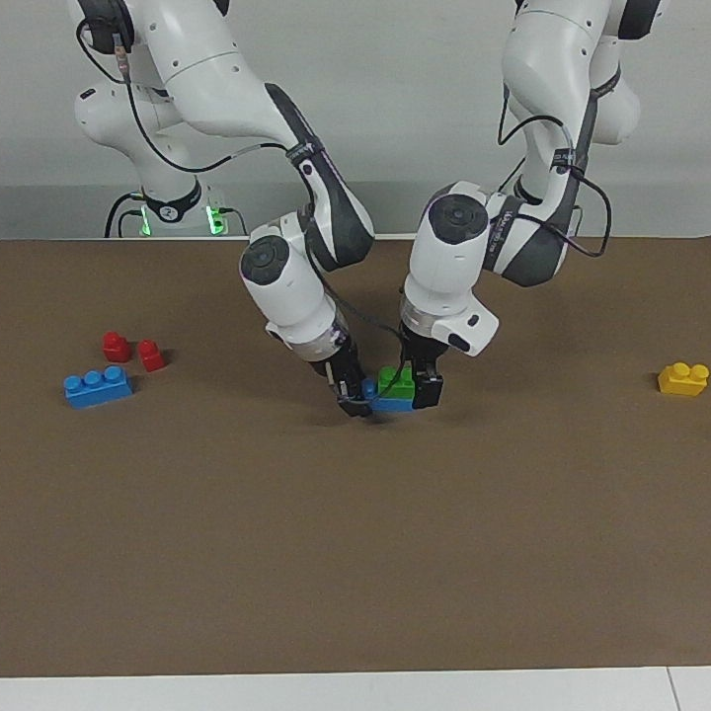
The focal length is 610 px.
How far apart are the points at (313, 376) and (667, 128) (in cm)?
143.7
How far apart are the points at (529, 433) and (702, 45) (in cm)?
129.0
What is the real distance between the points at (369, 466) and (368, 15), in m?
1.16
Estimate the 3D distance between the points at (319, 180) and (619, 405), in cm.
61.7
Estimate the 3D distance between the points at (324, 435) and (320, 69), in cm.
109.3
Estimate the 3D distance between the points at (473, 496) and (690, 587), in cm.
31.9
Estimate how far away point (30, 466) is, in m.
0.94
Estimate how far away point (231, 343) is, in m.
1.08
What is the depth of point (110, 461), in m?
0.94
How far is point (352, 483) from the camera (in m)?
0.93
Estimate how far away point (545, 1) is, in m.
0.74
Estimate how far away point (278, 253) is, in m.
0.75
